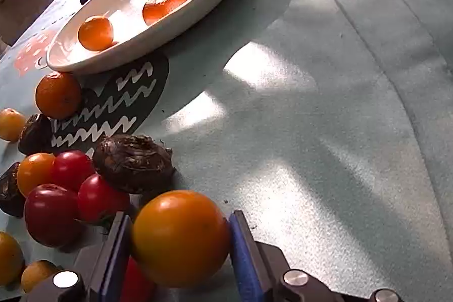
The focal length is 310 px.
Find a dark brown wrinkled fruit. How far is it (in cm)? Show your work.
Location: (134, 164)
Opposite edges: (93, 161), (173, 167)
Size in pixels = sqrt((173 - 93)**2 + (167 - 161)**2) = 80 px
Actual size ~ 4.4 cm
Depth = focal length * actual size / size in pixels = 310 * 4.4 / 80 = 17.1 cm
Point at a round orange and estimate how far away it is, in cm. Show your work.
Location: (181, 235)
Opposite edges: (140, 265), (221, 211)
Size in pixels = sqrt((221 - 140)**2 + (265 - 211)**2) = 97 px
Actual size ~ 3.5 cm
Depth = focal length * actual size / size in pixels = 310 * 3.5 / 97 = 11.2 cm
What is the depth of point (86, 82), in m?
0.311
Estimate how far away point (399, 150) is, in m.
0.108
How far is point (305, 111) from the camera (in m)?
0.149
